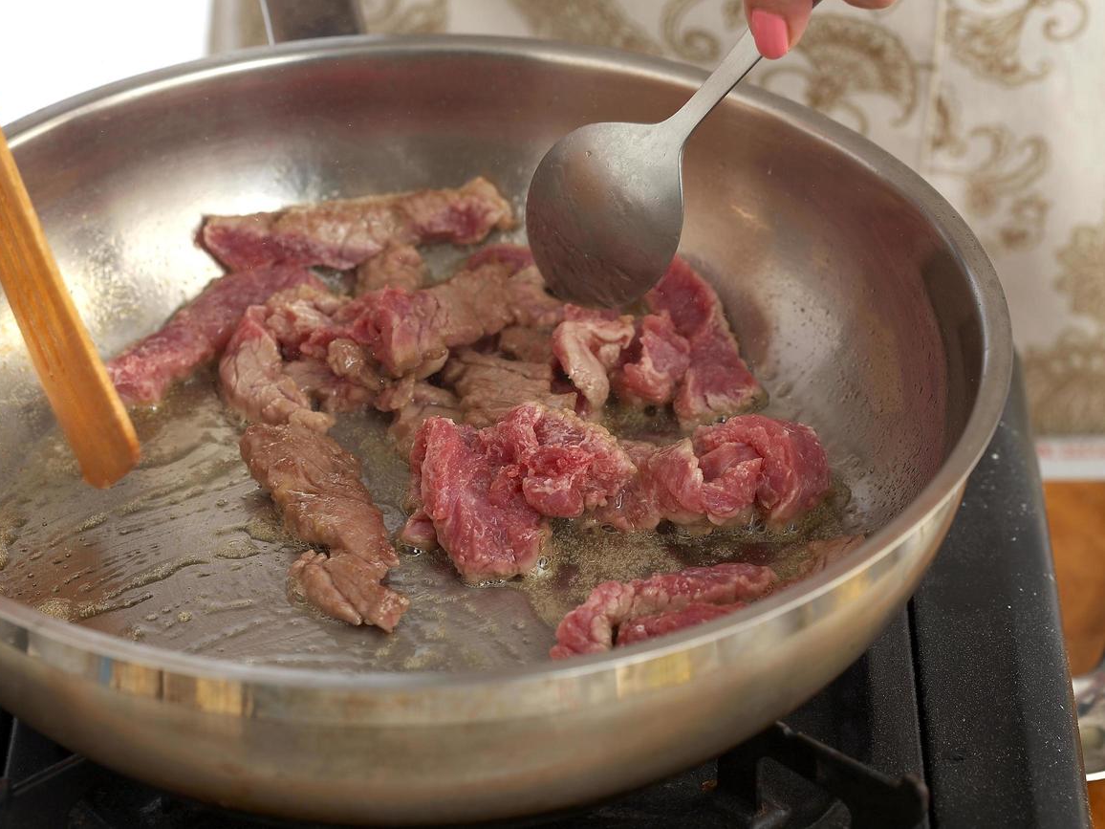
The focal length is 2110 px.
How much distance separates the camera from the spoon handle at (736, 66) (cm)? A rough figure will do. 51
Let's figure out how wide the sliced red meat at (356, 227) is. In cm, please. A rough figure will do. 2
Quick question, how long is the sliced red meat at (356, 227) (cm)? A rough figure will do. 9
